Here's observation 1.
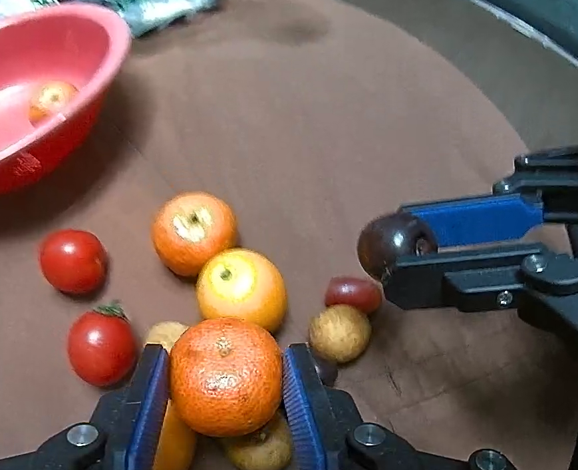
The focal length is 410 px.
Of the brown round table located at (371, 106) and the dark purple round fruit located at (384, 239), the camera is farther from the brown round table.
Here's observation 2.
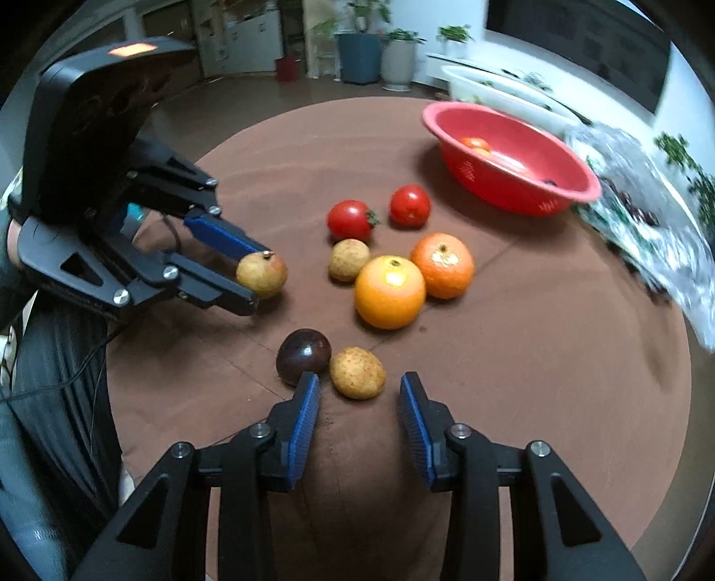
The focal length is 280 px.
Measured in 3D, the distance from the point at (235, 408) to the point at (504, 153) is 0.354 m.
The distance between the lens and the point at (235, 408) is 0.135 m.
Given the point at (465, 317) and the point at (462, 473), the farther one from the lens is the point at (465, 317).
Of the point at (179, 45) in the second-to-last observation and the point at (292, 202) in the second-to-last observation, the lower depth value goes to the point at (292, 202) in the second-to-last observation.
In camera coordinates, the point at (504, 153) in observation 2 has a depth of 0.248 m.
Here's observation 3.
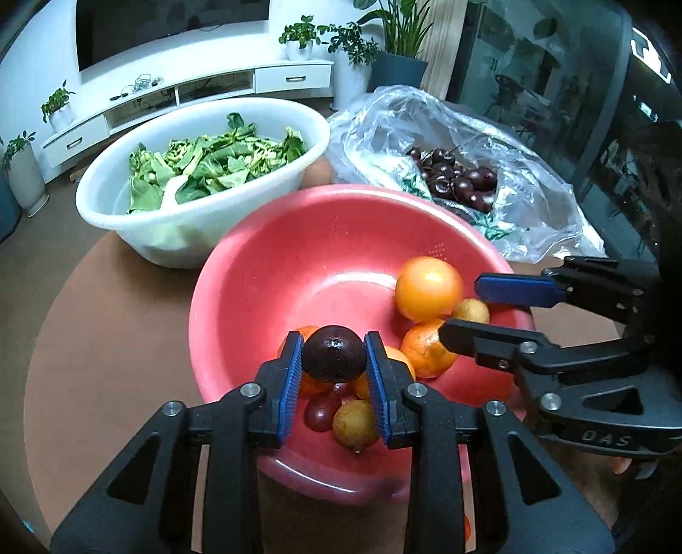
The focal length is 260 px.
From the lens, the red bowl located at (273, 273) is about 0.175 m away.
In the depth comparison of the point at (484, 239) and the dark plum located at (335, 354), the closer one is the dark plum located at (335, 354).
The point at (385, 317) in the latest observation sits 0.190 m from the camera.
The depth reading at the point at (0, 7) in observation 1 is 0.260 m.
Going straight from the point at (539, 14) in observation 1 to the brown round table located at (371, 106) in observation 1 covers 2.135 m.
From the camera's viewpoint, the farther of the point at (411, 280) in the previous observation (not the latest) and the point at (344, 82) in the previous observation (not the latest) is the point at (344, 82) in the previous observation (not the latest).
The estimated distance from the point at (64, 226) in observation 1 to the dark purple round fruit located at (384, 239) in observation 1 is 0.176 m.
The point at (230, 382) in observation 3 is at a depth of 0.104 m.
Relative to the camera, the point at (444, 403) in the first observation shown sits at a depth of 0.175 m.
